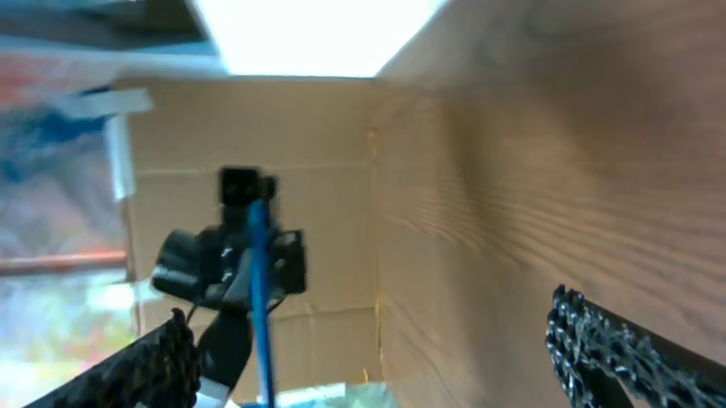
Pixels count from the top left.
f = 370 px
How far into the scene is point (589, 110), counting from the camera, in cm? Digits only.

29.5

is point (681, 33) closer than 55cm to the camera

Yes

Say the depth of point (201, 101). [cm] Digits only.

85.0

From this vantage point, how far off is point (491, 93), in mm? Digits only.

428

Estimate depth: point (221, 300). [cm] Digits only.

32.8

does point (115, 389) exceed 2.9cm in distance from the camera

Yes

